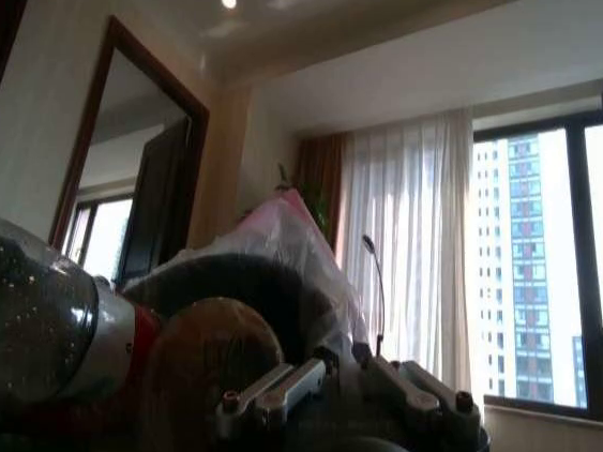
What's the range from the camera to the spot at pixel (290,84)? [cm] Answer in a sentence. The spot at pixel (290,84) sits 303.0 cm from the camera.
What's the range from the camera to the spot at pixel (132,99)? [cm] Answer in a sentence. The spot at pixel (132,99) sits 289.7 cm from the camera.
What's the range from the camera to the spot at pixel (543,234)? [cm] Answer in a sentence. The spot at pixel (543,234) sits 269.2 cm from the camera.
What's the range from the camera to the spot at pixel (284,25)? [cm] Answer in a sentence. The spot at pixel (284,25) sits 279.0 cm from the camera.
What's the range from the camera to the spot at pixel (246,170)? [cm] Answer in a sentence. The spot at pixel (246,170) sits 294.1 cm from the camera.
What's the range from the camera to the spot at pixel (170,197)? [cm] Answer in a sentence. The spot at pixel (170,197) sits 291.1 cm from the camera.
